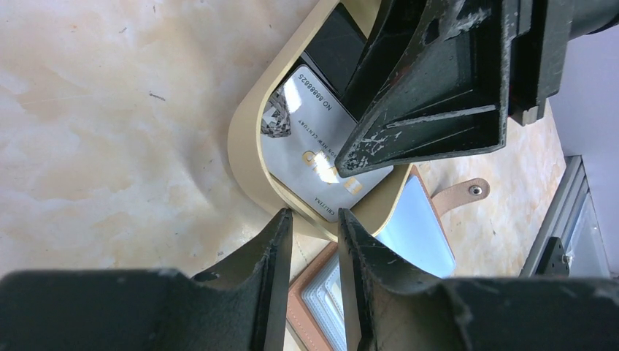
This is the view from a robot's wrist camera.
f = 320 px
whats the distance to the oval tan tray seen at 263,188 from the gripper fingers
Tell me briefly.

The distance separating the oval tan tray seen at 263,188 from the fingertips is 2.8 cm.

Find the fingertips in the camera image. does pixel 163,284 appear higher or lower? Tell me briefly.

In the camera image, pixel 163,284 appears lower than the fingertips.

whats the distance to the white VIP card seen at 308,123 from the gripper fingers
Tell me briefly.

The distance separating the white VIP card seen at 308,123 from the fingertips is 5.2 cm.

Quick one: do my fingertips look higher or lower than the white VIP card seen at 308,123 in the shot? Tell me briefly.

The fingertips are lower in the shot.

